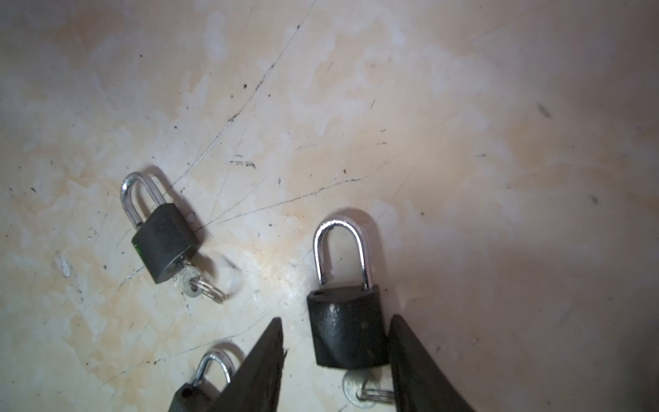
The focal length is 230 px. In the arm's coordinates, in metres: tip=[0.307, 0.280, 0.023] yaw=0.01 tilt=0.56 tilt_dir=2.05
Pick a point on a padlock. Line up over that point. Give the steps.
Padlock: at (348, 335)
Going straight down, the gripper lands at: (331, 333)
Offset right in the picture ≈ 0.008 m
Offset up in the picture ≈ 0.001 m
Picture right, in the arm's axes = (cos(yaw), sin(yaw)) = (cos(0.01), sin(0.01)) = (1.000, 0.010)
Picture up, in the arm's axes = (-sin(yaw), cos(yaw)) = (-0.010, 1.000)
Move = offset right * picture right + offset up * picture up = 0.008 * (1.000, 0.010) + 0.001 * (-0.010, 1.000) = (0.008, 0.001) m
Goal = tip + move = (0.307, 0.280) + (0.008, 0.001) = (0.315, 0.281) m
Distance to move = sqrt(0.008^2 + 0.001^2) = 0.008 m
Lined up already (within 0.02 m)? 0.008 < 0.02, so yes
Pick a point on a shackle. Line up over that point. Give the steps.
Shackle: at (136, 176)
Going straight down, the gripper lands at: (331, 333)
Offset right in the picture ≈ -0.116 m
Offset up in the picture ≈ 0.065 m
Picture right, in the arm's axes = (cos(yaw), sin(yaw)) = (cos(0.01), sin(0.01)) = (1.000, 0.010)
Picture up, in the arm's axes = (-sin(yaw), cos(yaw)) = (-0.010, 1.000)
Move = offset right * picture right + offset up * picture up = -0.116 * (1.000, 0.010) + 0.065 * (-0.010, 1.000) = (-0.117, 0.064) m
Goal = tip + move = (0.307, 0.280) + (-0.117, 0.064) = (0.190, 0.344) m
Distance to move = sqrt((-0.117)^2 + 0.064^2) = 0.133 m
Lined up already (within 0.02 m)? 0.133 >= 0.02, so no
